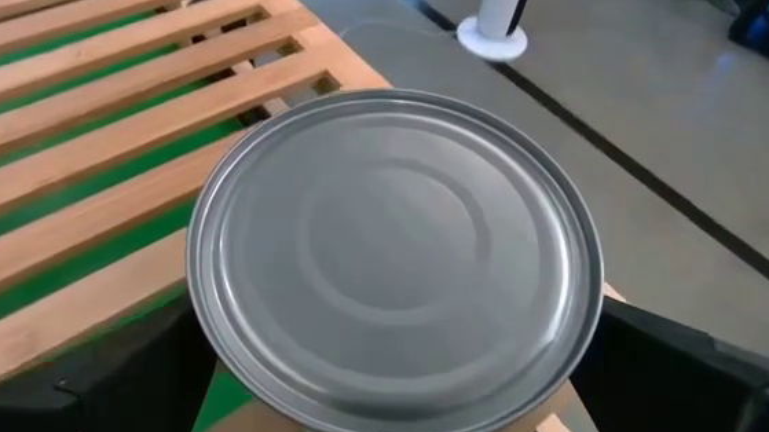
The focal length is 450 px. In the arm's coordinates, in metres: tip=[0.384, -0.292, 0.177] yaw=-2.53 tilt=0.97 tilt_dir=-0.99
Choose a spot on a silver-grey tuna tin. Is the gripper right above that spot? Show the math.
Silver-grey tuna tin: pixel (395, 267)
Spot straight below the gripper: (389, 302)
Offset right in the picture ≈ -0.001 m
Offset up in the picture ≈ -0.004 m
Picture right, in the arm's axes = (cos(yaw), sin(yaw)) = (cos(-2.53), sin(-2.53)) = (-0.819, -0.574)
Picture up, in the arm's axes = (-sin(yaw), cos(yaw)) = (0.574, -0.819)
Move = offset right × picture right + offset up × picture up = -0.001 × (-0.819, -0.574) + (-0.004) × (0.574, -0.819) = (-0.001, 0.004) m
Target = tip + move = (0.384, -0.292) + (-0.001, 0.004) = (0.383, -0.288) m
Distance to move = √((-0.001)² + 0.004²) = 0.004 m
Lined up (within 0.02 m)? 0.004 < 0.02, so yes
